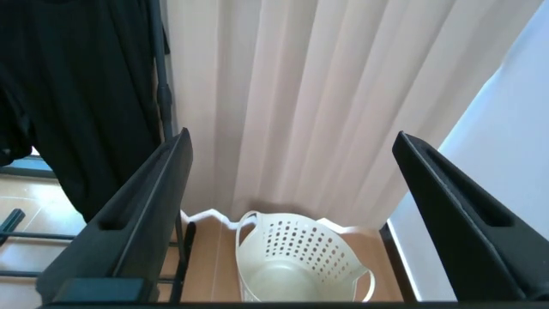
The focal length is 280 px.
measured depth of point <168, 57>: 79.8 centimetres.
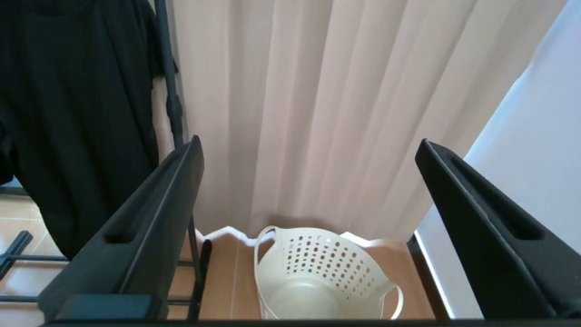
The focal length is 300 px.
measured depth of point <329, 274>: 115.8 centimetres.
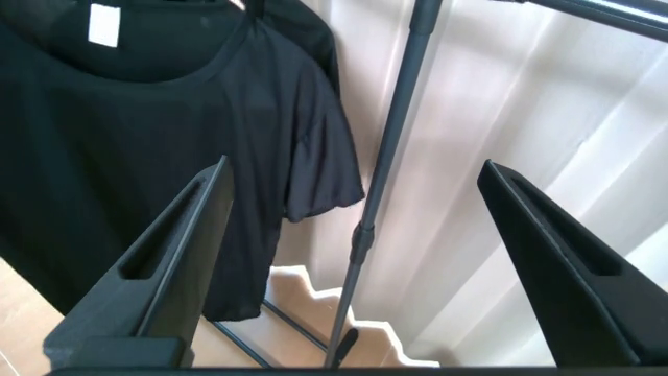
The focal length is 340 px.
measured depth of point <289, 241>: 120.7 centimetres.
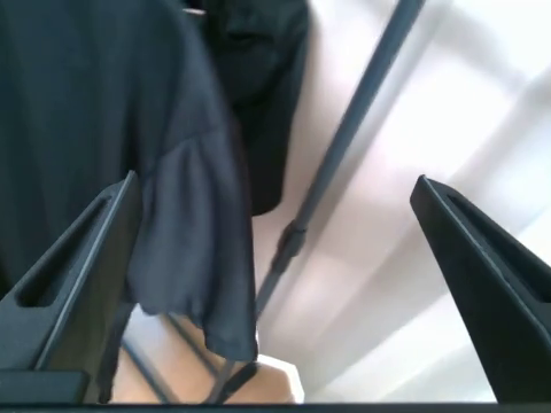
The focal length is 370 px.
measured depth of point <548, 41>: 43.4 centimetres.
